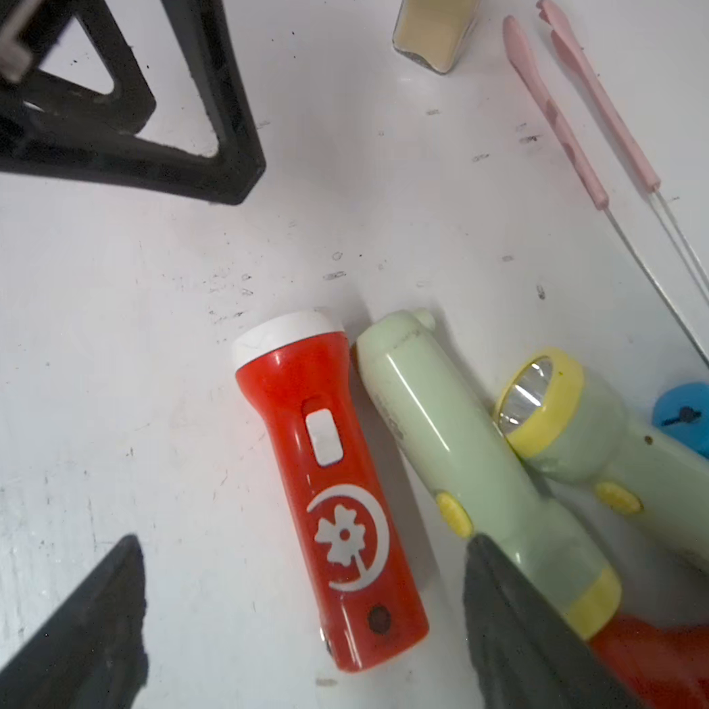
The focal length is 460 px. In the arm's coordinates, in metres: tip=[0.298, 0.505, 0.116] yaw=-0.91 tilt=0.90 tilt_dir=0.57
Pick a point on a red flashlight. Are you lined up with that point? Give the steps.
Red flashlight: at (328, 480)
Where the gripper would land if lowered straight down: (279, 543)
Gap right in the picture ≈ 0.015 m
Gap up in the picture ≈ 0.020 m
Picture right, in the arm's axes = (cos(yaw), sin(yaw)) = (cos(-0.91), sin(-0.91)) = (0.614, -0.790)
Picture up, in the arm's axes = (-sin(yaw), cos(yaw)) = (0.790, 0.614)
Move = gap right × picture right + gap up × picture up = 0.015 × (0.614, -0.790) + 0.020 × (0.790, 0.614) = (0.025, 0.000) m
Target = tip + move = (0.298, 0.505) + (0.025, 0.000) = (0.323, 0.505) m
Distance to move = √(0.025² + 0.000²) = 0.025 m
Lined up (within 0.02 m)? 0.025 ≥ 0.02, so no
